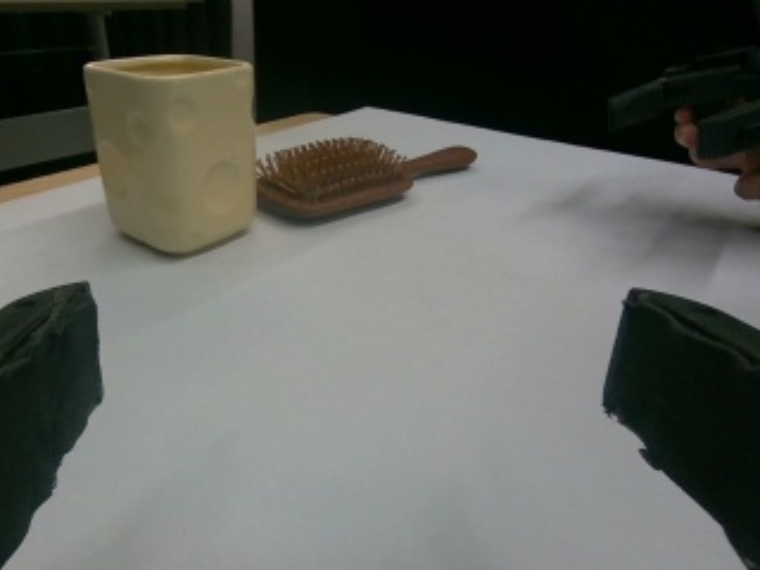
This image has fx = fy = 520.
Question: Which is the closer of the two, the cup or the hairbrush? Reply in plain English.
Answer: The cup is in front.

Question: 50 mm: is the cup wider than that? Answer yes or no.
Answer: Yes

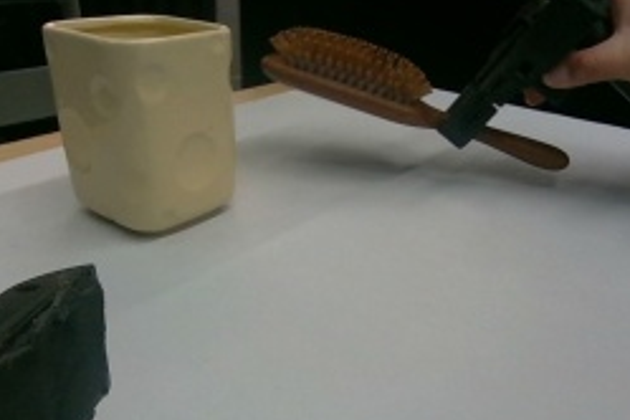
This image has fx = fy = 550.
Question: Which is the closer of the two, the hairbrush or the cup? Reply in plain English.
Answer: The cup is in front.

